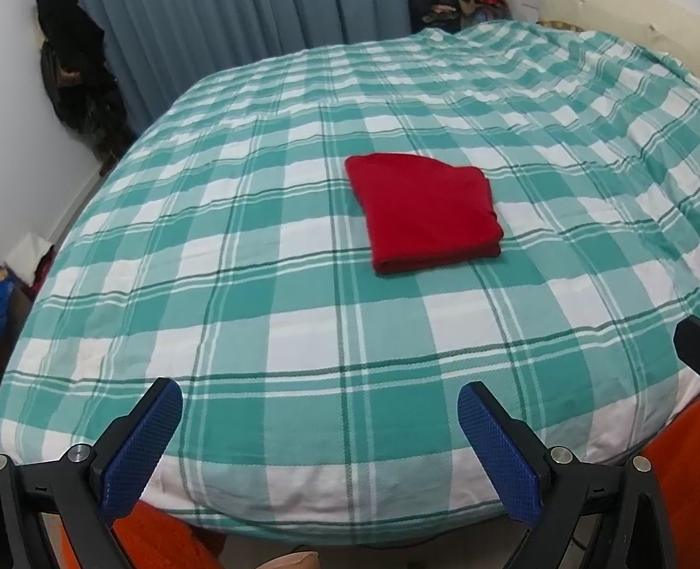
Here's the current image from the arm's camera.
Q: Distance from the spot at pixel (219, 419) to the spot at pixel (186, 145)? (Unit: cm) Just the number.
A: 76.4
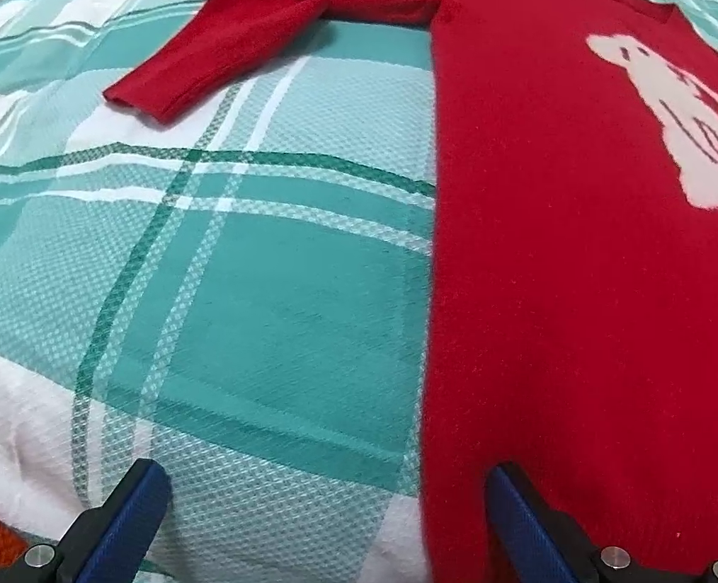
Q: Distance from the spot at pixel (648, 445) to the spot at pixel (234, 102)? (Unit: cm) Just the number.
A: 20.1
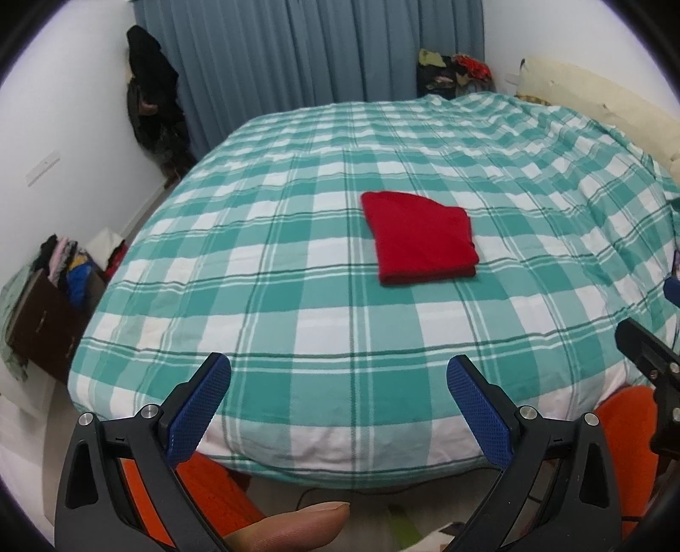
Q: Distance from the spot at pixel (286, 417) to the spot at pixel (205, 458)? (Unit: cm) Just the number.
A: 15.2
